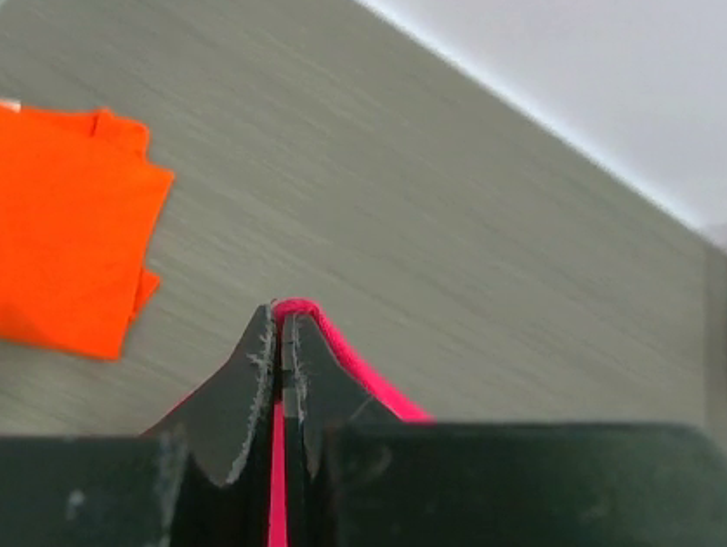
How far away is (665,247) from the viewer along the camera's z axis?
88.9 centimetres

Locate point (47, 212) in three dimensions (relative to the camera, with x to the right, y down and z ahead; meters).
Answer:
(-0.247, -0.047, 0.510)

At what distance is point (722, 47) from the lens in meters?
0.70

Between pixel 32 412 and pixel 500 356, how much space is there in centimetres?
44.9

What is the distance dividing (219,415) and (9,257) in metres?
0.47

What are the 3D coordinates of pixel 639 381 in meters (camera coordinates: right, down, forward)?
(0.310, 0.121, 0.806)

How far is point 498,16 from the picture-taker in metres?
0.74

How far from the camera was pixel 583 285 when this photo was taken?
804mm

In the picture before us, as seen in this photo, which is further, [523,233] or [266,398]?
[523,233]

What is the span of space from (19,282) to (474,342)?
435mm

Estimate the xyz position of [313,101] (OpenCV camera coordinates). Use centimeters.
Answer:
(-5.2, -17.7, 69.3)

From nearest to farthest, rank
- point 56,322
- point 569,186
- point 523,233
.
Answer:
point 56,322, point 523,233, point 569,186

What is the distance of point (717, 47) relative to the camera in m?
0.70

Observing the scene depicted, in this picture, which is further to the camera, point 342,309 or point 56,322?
point 342,309

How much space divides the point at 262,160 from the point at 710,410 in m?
0.61

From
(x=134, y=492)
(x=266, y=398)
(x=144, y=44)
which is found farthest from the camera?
(x=144, y=44)

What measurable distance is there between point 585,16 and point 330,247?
359mm

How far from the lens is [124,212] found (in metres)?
0.55

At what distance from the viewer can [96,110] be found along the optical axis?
1.902 ft

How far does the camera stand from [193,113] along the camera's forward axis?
24.63 inches

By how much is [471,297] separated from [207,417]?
652 mm

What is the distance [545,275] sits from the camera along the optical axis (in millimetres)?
781

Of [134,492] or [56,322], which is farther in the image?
[56,322]
